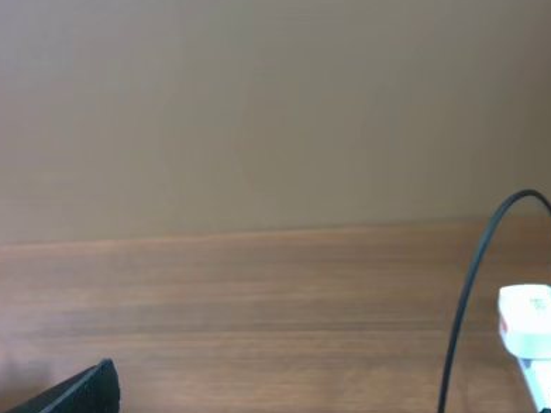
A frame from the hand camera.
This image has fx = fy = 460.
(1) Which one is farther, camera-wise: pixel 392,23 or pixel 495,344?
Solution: The farther one is pixel 392,23.
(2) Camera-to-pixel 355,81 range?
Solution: That's 56.0 cm.
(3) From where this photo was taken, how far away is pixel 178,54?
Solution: Looks like 58.9 cm.
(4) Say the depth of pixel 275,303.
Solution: 47.6 cm.
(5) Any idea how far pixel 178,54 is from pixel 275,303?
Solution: I'd say 33.1 cm.
